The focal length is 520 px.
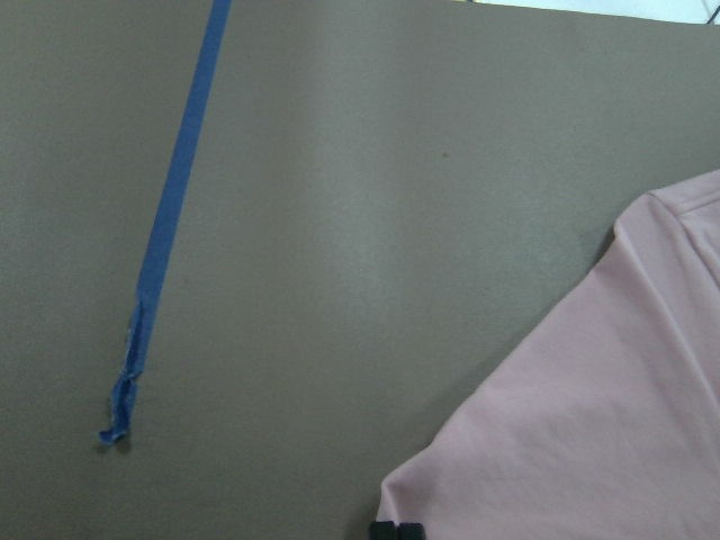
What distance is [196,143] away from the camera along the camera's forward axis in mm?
240

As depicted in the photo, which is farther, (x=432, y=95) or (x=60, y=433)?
(x=432, y=95)

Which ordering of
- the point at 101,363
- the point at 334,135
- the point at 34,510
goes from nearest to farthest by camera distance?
the point at 34,510
the point at 101,363
the point at 334,135

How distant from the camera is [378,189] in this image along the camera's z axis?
23.7 centimetres

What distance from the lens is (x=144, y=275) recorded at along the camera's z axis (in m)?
0.208

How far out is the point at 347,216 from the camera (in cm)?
22.8

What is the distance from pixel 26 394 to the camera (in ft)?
0.600

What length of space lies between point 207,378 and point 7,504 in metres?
0.072

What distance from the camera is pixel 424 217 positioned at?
0.760 feet

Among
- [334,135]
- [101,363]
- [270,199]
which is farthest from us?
[334,135]

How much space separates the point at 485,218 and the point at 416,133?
5.6cm

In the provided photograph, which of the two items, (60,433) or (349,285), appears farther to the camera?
(349,285)

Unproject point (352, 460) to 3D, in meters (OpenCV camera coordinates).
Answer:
(-0.003, 0.065, 0.181)

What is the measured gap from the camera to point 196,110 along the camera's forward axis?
249 millimetres

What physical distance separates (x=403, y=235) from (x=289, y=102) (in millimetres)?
91

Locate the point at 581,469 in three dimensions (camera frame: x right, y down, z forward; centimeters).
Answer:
(7.8, 7.0, 18.6)

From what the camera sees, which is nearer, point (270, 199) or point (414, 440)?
point (414, 440)

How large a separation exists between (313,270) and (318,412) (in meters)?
0.058

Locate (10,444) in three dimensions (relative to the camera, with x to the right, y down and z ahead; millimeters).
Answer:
(-118, 58, 175)

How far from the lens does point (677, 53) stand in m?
0.298

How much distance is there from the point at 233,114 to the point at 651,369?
0.214m

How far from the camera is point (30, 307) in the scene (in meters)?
0.198

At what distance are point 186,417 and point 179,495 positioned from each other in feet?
0.083
